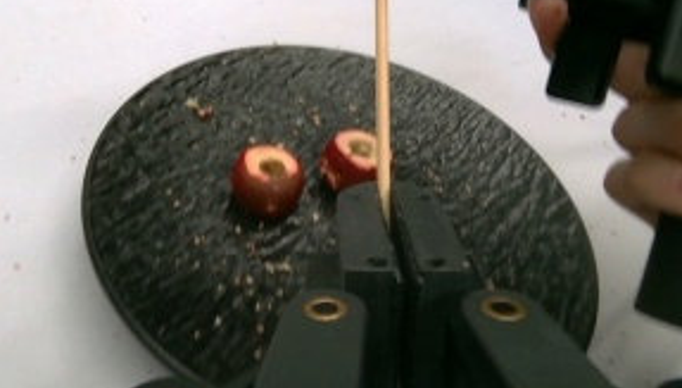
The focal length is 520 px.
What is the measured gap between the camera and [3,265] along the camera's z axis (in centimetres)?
17.7

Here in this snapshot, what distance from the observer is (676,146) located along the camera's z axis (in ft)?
0.439

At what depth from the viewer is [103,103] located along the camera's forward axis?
9.67 inches

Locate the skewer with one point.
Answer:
[381,55]

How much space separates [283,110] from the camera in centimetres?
25.6

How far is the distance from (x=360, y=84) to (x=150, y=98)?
4.35 inches

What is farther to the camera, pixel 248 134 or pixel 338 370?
pixel 248 134

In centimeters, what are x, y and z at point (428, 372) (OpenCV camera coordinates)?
(1.3, 2.7, 7.8)

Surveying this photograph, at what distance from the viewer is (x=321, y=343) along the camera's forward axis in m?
0.064

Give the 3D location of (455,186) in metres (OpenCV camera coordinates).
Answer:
(0.055, -0.003, 0.249)

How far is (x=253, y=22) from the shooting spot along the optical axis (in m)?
0.331

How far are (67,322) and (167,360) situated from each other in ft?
0.159

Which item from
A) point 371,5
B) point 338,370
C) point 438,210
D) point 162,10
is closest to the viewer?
point 338,370

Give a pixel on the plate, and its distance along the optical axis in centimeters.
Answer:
(172, 258), 17.7 centimeters

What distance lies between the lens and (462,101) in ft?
0.929

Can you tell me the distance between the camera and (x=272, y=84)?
26.1cm

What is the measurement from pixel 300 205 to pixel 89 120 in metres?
0.108

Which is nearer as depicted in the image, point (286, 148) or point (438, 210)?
point (438, 210)

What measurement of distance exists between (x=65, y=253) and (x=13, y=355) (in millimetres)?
41
